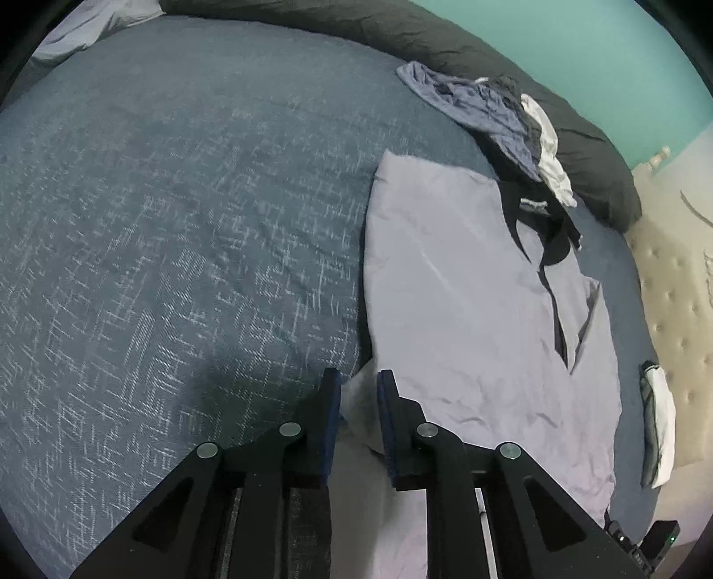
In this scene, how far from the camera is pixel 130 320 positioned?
0.115 m

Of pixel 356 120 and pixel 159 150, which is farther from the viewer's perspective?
pixel 356 120

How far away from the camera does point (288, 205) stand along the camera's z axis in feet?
0.608

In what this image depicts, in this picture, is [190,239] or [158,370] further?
[190,239]

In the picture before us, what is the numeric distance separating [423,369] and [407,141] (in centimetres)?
27.2

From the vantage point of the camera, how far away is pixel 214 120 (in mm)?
193

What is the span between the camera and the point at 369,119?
283 mm

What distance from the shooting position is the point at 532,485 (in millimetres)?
49

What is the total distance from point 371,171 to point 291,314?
162mm

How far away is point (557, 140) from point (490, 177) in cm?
44.5

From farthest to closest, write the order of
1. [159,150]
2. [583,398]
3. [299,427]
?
1. [583,398]
2. [159,150]
3. [299,427]

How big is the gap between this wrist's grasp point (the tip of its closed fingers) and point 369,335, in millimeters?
43

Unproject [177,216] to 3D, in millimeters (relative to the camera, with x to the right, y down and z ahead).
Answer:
(-119, -57, 148)

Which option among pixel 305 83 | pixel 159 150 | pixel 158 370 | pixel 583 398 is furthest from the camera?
pixel 305 83

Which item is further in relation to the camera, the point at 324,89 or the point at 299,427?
the point at 324,89

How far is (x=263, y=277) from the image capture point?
15.7 cm

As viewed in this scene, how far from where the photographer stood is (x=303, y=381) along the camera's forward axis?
0.145 m

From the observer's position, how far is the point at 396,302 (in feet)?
0.576

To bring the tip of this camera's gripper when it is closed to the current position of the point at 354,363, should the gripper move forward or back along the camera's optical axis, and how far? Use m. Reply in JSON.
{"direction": "forward", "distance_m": 0.030}

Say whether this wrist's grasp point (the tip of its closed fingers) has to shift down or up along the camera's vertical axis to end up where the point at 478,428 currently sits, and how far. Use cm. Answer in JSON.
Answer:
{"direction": "down", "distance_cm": 4.9}

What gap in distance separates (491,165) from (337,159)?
0.325m

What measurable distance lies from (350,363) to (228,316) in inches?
2.94

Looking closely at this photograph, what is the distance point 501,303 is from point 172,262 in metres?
0.255

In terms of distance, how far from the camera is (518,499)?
45 millimetres

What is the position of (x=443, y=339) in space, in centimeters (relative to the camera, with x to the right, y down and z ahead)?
(5.7, 2.4, 17.6)

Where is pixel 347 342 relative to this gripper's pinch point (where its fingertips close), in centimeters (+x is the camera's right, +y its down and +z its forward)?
(-0.5, -1.2, 3.3)

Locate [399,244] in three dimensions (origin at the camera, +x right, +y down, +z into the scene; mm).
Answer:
(30, -43, 196)
